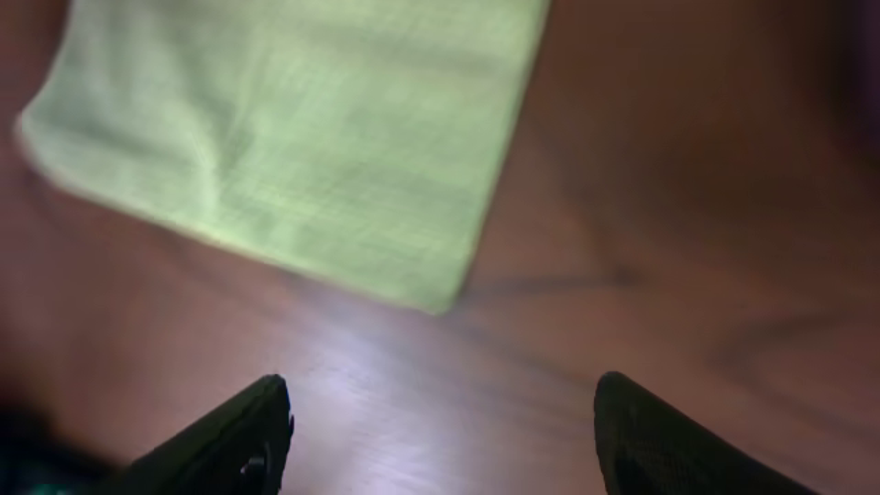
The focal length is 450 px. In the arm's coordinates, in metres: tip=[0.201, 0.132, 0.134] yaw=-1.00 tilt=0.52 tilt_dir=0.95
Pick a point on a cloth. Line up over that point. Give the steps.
Cloth: at (289, 125)
Going straight down, the gripper lands at: (493, 324)
Gap right in the image ≈ -0.119 m
Gap up in the image ≈ 0.112 m
Image right, in the arm's axes = (cos(yaw), sin(yaw)) = (cos(-1.00), sin(-1.00)) = (0.540, -0.841)
Image up, in the arm's axes = (-sin(yaw), cos(yaw)) = (0.841, 0.540)
Move = gap right × image right + gap up × image up = -0.119 × (0.540, -0.841) + 0.112 × (0.841, 0.540) = (0.030, 0.161) m
New position = tip + move = (0.201, 0.132) + (0.030, 0.161) = (0.231, 0.293) m
Length of the move = √(0.030² + 0.161²) = 0.164 m
Lined up before the move (within 0.02 m)? 0.164 ≥ 0.02, so no
